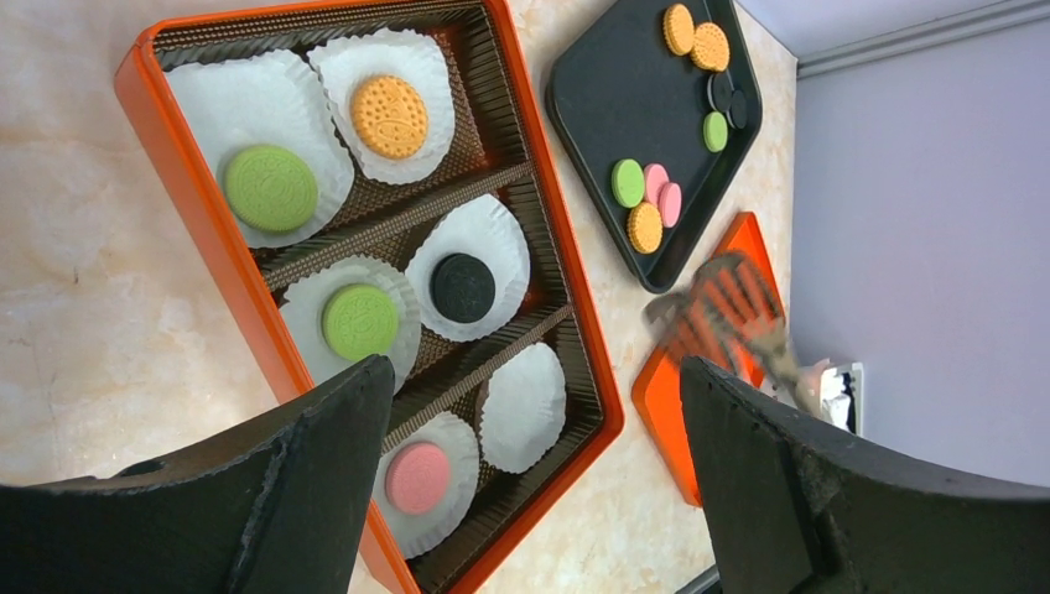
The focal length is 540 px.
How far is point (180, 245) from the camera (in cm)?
25.3
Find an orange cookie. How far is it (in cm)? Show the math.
Location: (389, 116)
Endpoints: (389, 74), (389, 159)
Apparent span = 159 − 74 = 85 px
True span ≈ 4.9 cm
Distance = focal length × true span ÷ apparent span = 540 × 4.9 ÷ 85 = 31.1 cm
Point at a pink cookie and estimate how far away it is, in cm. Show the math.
Location: (417, 477)
Endpoints: (417, 442), (417, 514)
Apparent span = 514 − 442 = 72 px
True span ≈ 4.6 cm
Distance = focal length × true span ÷ apparent span = 540 × 4.6 ÷ 72 = 34.5 cm
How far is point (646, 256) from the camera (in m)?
0.529
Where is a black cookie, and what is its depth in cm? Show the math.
Location: (462, 287)
Endpoints: (462, 253), (462, 322)
Apparent span = 322 − 253 = 69 px
True span ≈ 4.6 cm
Distance = focal length × true span ÷ apparent span = 540 × 4.6 ÷ 69 = 36.0 cm
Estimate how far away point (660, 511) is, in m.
0.570
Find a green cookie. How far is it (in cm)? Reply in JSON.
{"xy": [271, 186], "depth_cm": 26.8}
